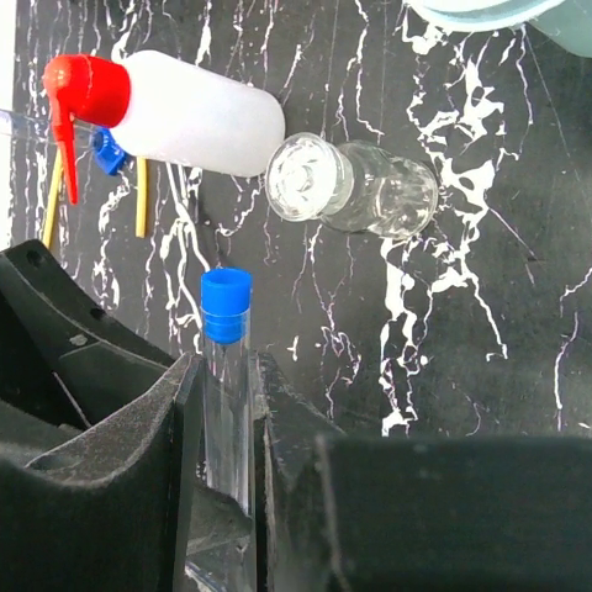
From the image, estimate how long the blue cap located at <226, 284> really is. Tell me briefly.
Best guess, 0.020 metres.
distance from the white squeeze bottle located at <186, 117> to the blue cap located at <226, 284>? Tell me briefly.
They're about 0.193 metres apart.
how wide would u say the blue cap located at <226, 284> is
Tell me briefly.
That'd be about 0.012 metres.
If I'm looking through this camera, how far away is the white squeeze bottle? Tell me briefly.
The camera is 0.298 metres from the white squeeze bottle.
